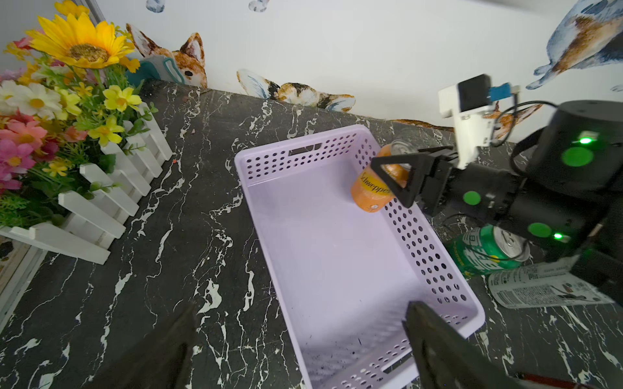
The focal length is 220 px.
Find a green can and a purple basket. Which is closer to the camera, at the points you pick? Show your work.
Green can: pixel (500, 245), depth ≈ 31.0 cm
Purple basket: pixel (351, 262), depth ≈ 37.5 cm
Compare the depths: 31.0 < 37.5
Closer to the camera: green can
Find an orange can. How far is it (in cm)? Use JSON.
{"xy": [371, 193], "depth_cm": 37.2}
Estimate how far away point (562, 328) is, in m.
0.389
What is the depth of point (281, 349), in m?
0.303
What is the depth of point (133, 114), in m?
0.300
